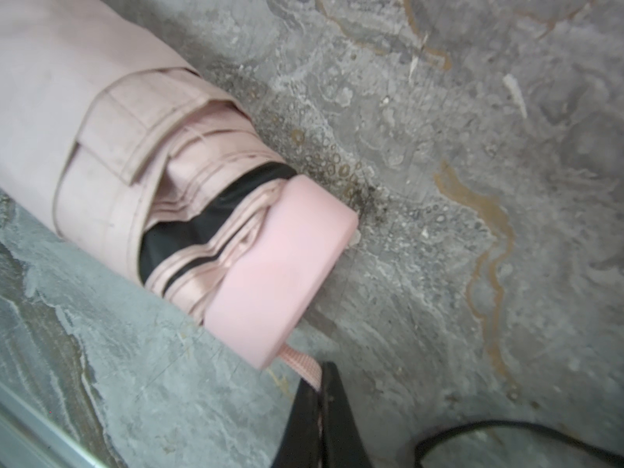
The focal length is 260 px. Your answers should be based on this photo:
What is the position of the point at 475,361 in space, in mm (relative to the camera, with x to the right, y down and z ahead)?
(55, 40, 86)

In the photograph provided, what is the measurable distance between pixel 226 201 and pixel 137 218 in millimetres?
23

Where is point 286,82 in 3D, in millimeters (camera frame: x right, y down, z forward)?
(-10, -53, 99)

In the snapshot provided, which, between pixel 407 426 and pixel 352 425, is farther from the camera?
pixel 407 426

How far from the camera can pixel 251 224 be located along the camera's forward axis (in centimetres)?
6.8

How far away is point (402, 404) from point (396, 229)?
0.06 meters

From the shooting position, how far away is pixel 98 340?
127 millimetres

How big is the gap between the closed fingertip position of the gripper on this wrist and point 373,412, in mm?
22

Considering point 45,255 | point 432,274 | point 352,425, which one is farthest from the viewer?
point 45,255

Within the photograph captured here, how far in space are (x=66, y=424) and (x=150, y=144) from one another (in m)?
0.15

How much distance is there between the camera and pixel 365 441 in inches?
3.83

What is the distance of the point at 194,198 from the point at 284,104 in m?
0.05

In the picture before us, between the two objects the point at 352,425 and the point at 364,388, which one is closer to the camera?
the point at 352,425

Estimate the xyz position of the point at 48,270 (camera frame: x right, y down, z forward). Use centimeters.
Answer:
(-12.8, 1.7, 13.3)

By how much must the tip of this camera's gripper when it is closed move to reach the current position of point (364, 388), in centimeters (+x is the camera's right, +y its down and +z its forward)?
(1.5, 0.3, 0.1)

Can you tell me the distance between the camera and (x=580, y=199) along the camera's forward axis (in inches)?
3.03

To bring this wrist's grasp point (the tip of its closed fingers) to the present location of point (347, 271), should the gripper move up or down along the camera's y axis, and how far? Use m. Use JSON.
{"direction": "up", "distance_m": 0.037}

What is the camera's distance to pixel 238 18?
10.2 centimetres

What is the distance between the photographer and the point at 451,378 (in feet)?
0.29

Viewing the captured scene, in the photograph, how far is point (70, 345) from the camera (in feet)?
0.43

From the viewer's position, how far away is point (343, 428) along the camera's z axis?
0.216 feet

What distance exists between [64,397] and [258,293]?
0.460ft

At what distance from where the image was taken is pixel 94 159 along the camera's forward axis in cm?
7.0

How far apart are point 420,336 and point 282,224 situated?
0.06 metres

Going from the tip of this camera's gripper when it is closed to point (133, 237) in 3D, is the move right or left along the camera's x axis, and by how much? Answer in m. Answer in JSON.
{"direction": "left", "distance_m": 0.050}

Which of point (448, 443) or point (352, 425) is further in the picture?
point (448, 443)

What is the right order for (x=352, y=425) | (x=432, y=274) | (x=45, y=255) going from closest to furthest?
(x=352, y=425)
(x=432, y=274)
(x=45, y=255)
